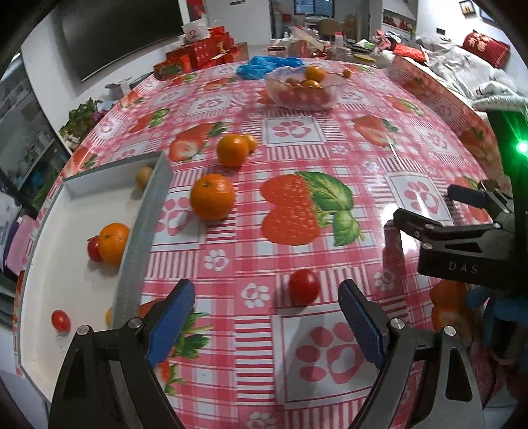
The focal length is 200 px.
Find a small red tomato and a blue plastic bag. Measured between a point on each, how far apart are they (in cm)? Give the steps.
Small red tomato: pixel (305, 285), depth ≈ 12.0 cm
Blue plastic bag: pixel (259, 66), depth ≈ 35.1 cm
Offset across the image ≈ 39.4 cm
Depth offset = 35.1 - 12.0 = 23.1 cm
Straight-line distance = √(offset across the image² + depth offset²) = √(39.4² + 23.1²) = 45.7 cm
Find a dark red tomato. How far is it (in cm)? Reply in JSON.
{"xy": [94, 255], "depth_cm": 13.8}
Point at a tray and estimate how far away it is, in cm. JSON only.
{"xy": [116, 288], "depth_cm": 10.6}
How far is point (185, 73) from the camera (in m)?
1.386
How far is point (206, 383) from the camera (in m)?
0.103
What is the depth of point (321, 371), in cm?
10.4
